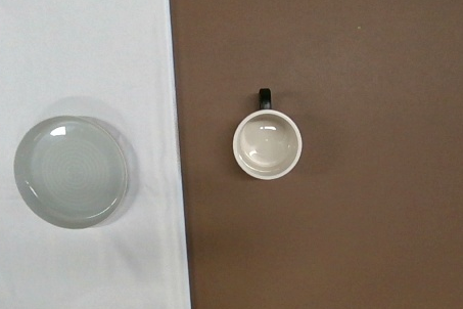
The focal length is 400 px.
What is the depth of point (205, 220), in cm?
65.8
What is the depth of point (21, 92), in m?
0.630
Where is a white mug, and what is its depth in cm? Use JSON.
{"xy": [267, 144], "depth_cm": 62.7}
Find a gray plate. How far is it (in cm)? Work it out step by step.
Pixel: (73, 173)
Edges: (14, 172), (128, 172)
Size in pixels = 128 - 14 = 114 px
Physical size ≈ 18.4 cm
Depth = focal length · physical size / size in pixels = 400 · 18.4 / 114 = 64.6 cm
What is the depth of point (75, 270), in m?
0.681
